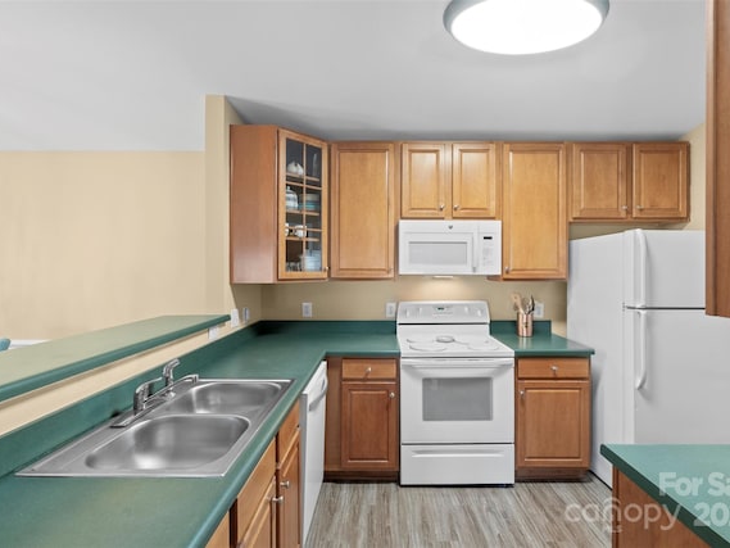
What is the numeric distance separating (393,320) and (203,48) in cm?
223

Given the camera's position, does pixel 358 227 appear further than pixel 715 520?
Yes

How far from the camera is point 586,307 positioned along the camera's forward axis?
2960mm

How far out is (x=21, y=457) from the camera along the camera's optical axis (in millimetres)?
1130

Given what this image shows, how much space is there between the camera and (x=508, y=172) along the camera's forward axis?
312cm

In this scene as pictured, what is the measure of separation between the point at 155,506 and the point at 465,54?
203 cm

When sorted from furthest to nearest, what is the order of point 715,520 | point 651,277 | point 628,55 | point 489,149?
point 489,149 → point 651,277 → point 628,55 → point 715,520

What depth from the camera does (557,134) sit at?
3.01m

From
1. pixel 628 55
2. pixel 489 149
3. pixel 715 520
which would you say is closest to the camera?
pixel 715 520

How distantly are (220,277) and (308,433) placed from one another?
3.52 feet

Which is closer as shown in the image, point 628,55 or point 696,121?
point 628,55

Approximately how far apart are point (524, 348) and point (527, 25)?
197cm

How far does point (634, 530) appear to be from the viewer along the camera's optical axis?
1.12 m

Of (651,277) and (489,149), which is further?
(489,149)

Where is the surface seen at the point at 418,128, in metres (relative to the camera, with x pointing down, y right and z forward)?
(-0.99, 0.37, 2.98)

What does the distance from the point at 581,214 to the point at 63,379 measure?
10.2 feet

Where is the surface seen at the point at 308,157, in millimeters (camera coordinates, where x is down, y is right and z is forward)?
(-795, -382, 2999)

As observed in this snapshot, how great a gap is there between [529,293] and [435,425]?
4.45ft

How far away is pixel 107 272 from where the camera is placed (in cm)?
360

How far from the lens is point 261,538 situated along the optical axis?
1.38 meters

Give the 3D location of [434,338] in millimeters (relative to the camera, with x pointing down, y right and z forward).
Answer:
(480, 521, 3258)

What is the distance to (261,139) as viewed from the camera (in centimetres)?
274

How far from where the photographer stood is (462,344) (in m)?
2.99
